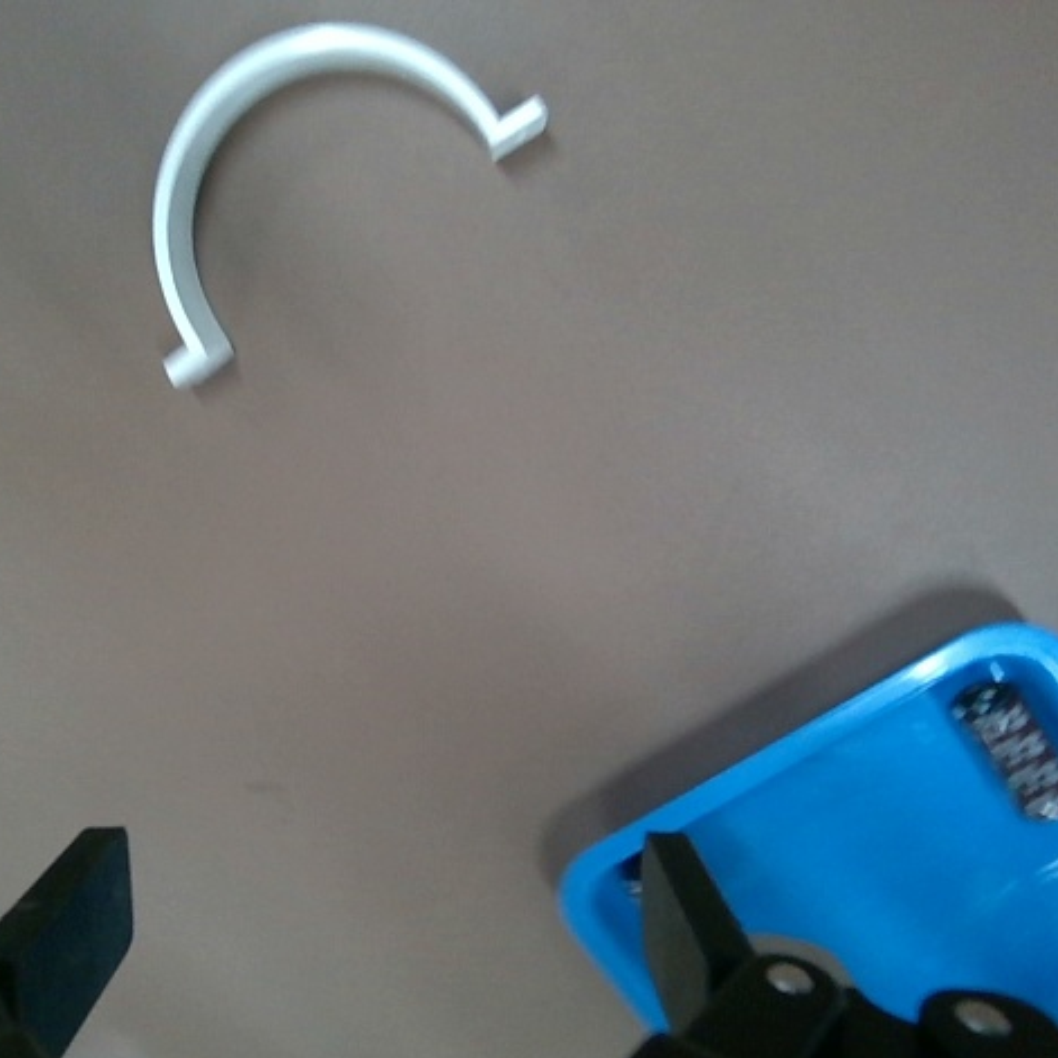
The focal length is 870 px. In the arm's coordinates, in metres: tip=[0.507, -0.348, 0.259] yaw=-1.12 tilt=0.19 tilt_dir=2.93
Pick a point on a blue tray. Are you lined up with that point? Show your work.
Blue tray: pixel (870, 841)
Spot straight below the gripper: (483, 548)
Offset right in the picture: about 0.195 m
Offset up in the picture: about -0.149 m
Picture right, in the arm's axes = (cos(yaw), sin(yaw)) = (cos(-1.12), sin(-1.12)) = (0.436, -0.900)
Picture up, in the arm's axes = (-sin(yaw), cos(yaw)) = (0.900, 0.436)
Move = offset right * picture right + offset up * picture up = 0.195 * (0.436, -0.900) + (-0.149) * (0.900, 0.436) = (-0.049, -0.240) m
Goal = tip + move = (0.507, -0.348) + (-0.049, -0.240) = (0.458, -0.588) m
Distance to move = sqrt((-0.049)^2 + (-0.240)^2) = 0.245 m
Lined up (within 0.02 m)? 0.245 >= 0.02, so no
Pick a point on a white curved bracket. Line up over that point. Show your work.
White curved bracket: pixel (295, 55)
Spot straight below the gripper: (483, 548)
Offset right in the picture: about -0.076 m
Offset up in the picture: about 0.215 m
Picture right, in the arm's axes = (cos(yaw), sin(yaw)) = (cos(-1.12), sin(-1.12)) = (0.436, -0.900)
Picture up, in the arm's axes = (-sin(yaw), cos(yaw)) = (0.900, 0.436)
Move = offset right * picture right + offset up * picture up = -0.076 * (0.436, -0.900) + 0.215 * (0.900, 0.436) = (0.160, 0.162) m
Goal = tip + move = (0.507, -0.348) + (0.160, 0.162) = (0.667, -0.186) m
Distance to move = sqrt(0.160^2 + 0.162^2) = 0.228 m
Lined up before the move (within 0.02 m)? 0.228 >= 0.02, so no
